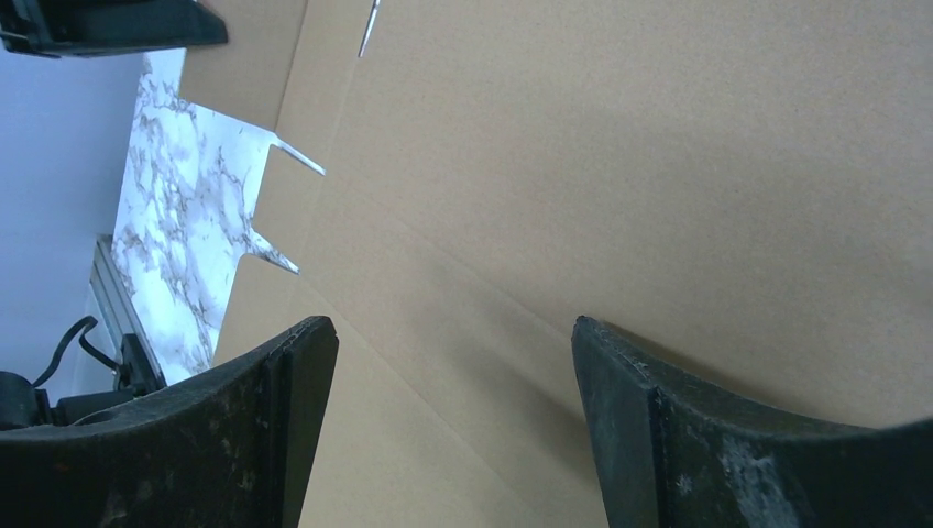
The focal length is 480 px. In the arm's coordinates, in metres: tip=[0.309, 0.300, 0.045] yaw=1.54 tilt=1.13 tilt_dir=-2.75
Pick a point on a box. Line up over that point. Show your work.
Box: pixel (643, 164)
Spot straight below the gripper: (512, 325)
Gap right in the picture ≈ 0.051 m
Gap up in the picture ≈ 0.048 m
Picture right, in the arm's axes = (cos(yaw), sin(yaw)) = (cos(1.54), sin(1.54)) = (0.031, 1.000)
Picture up, in the arm's axes = (-sin(yaw), cos(yaw)) = (-1.000, 0.031)
Move = gap right × picture right + gap up × picture up = 0.051 × (0.031, 1.000) + 0.048 × (-1.000, 0.031) = (-0.046, 0.052) m
Goal = tip + move = (0.309, 0.300) + (-0.046, 0.052) = (0.263, 0.352) m
Distance to move = √((-0.046)² + 0.052²) = 0.069 m
Lined up before the move (within 0.02 m)? 0.069 ≥ 0.02, so no
